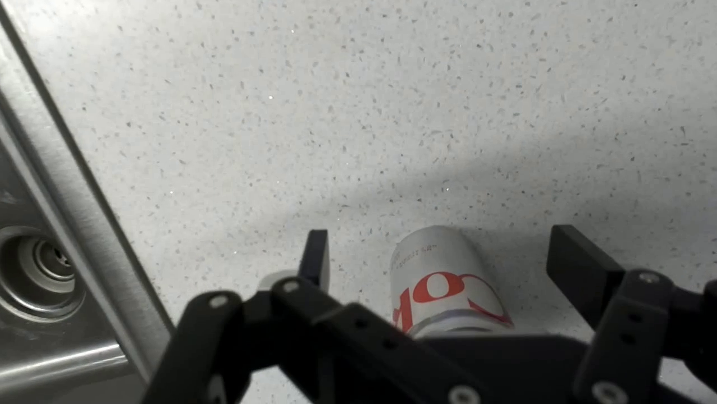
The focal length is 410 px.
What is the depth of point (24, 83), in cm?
24.2
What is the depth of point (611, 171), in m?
0.241
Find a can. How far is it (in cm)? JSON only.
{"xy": [444, 296], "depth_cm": 19.0}
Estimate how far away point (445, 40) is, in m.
0.223
